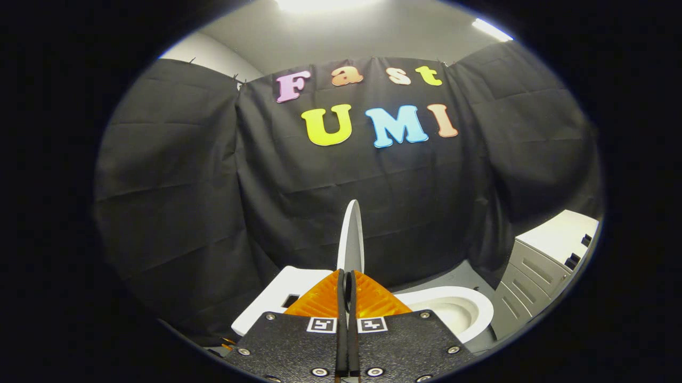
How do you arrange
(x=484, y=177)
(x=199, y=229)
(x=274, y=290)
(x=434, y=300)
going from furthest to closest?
(x=484, y=177) > (x=199, y=229) > (x=434, y=300) > (x=274, y=290)

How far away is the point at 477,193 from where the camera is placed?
1.054 m

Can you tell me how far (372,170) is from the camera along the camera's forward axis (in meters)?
1.036

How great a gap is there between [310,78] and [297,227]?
1.288 metres

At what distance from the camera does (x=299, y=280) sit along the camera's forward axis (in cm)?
42.6

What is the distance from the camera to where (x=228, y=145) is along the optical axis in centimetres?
95.8

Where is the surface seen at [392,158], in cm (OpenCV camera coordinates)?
(28.5, -28.7, 103.3)

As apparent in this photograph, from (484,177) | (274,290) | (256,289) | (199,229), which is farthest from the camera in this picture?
(484,177)

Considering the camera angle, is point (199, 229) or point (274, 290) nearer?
point (274, 290)

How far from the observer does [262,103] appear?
1.030m

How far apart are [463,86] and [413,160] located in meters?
1.017

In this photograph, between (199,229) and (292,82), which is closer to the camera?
(199,229)

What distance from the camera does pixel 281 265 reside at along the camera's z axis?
40.24 inches

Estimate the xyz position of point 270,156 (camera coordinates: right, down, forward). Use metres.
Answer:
(-0.493, -0.313, 1.020)

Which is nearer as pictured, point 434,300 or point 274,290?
point 274,290

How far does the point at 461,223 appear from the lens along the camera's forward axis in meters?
1.083

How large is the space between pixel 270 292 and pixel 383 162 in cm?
95.9

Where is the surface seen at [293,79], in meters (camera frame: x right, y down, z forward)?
(-0.432, -1.100, 1.041)

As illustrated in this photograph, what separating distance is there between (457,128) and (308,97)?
1.132 metres

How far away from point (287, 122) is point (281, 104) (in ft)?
0.674

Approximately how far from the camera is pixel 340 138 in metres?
1.043

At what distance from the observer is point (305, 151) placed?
103.6 centimetres

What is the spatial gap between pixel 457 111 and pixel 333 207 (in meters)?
1.279
